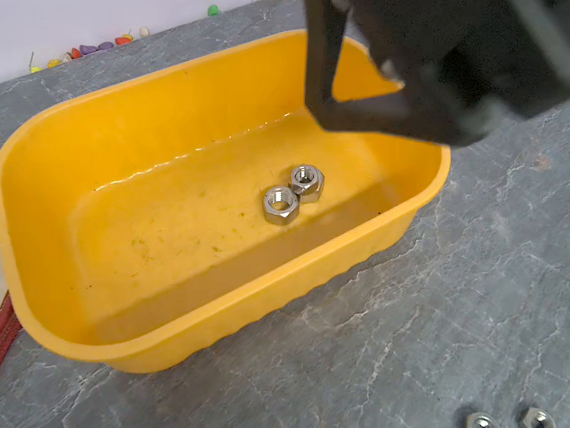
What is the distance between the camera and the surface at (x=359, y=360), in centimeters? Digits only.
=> 24.2
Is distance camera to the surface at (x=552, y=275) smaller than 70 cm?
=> yes
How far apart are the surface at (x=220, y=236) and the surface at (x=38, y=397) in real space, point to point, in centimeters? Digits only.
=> 13.3
